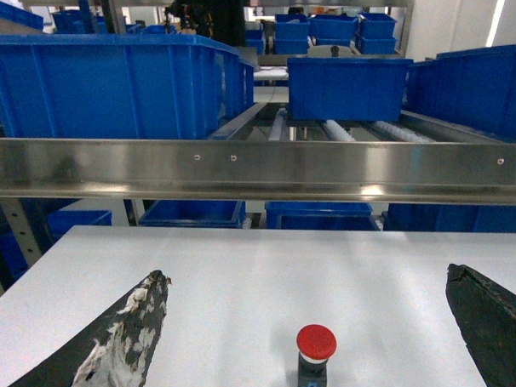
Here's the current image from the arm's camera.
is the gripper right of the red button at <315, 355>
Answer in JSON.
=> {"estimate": false}
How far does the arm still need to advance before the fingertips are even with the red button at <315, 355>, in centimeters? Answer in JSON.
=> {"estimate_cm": 12.6}
